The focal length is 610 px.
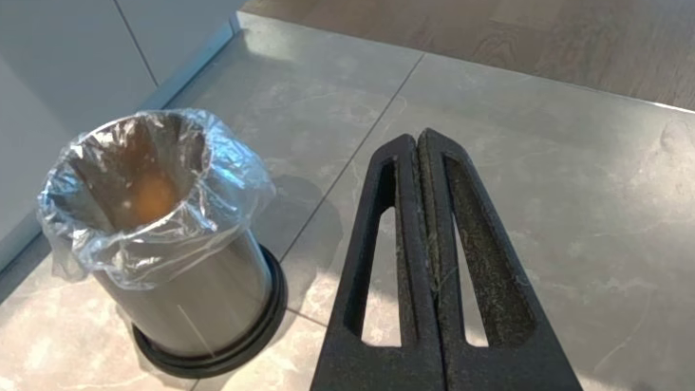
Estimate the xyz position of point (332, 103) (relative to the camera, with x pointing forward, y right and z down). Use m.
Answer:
(1.126, -0.029, -0.169)

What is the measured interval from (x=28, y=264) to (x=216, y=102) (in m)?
0.43

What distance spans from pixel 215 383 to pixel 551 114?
0.69 meters

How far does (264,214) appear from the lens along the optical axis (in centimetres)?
99.1

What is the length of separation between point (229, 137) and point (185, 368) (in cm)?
32.9

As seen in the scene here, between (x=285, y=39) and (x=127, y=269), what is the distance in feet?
2.53

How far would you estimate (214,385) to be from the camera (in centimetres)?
82.2

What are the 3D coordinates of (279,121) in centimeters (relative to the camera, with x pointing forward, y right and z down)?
(111.7, -12.6, -13.5)

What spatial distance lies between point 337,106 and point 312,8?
32.7cm

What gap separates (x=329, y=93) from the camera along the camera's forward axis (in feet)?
3.76

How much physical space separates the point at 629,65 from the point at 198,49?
79.3cm

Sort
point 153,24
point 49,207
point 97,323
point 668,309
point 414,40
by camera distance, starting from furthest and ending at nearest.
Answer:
1. point 414,40
2. point 153,24
3. point 97,323
4. point 668,309
5. point 49,207

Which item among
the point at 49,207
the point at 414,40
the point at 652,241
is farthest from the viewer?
the point at 414,40

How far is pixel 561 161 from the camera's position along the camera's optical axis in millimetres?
959

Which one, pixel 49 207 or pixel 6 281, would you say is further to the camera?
pixel 6 281

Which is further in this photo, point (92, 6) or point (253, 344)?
point (92, 6)

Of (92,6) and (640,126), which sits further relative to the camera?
(640,126)

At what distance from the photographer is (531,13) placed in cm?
121.3

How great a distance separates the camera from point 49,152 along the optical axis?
3.033ft

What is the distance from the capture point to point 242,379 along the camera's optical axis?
0.82 metres

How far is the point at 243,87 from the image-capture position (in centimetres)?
118.7

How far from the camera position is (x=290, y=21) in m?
1.31

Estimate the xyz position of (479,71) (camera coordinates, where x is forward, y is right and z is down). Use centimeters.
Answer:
(112.5, 24.7, -23.1)
